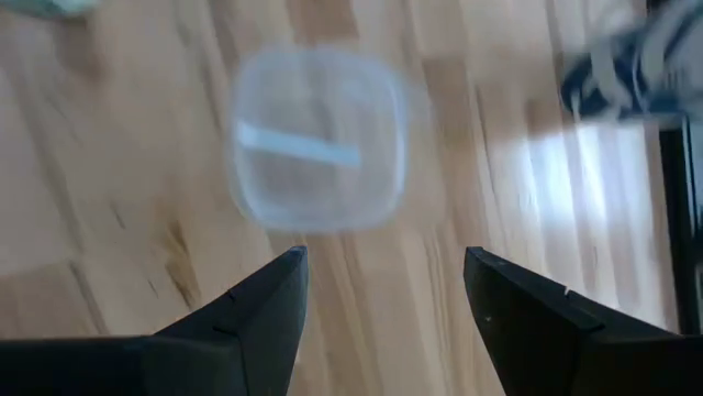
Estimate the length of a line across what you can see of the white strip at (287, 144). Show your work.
Physical size ≈ 7.8 cm
Endpoints: (237, 133), (361, 161)
Apparent size = √((361 − 237)² + (161 − 133)²) = 127 px
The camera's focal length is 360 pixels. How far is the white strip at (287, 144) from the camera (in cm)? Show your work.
Depth = focal length × physical size ÷ apparent size = 360 × 7.8 ÷ 127 = 22.1 cm
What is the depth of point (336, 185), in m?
0.230
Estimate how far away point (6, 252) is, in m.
0.166
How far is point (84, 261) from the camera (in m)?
0.178
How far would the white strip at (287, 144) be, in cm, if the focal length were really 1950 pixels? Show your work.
Depth = focal length × physical size ÷ apparent size = 1950 × 7.8 ÷ 127 = 119.8 cm
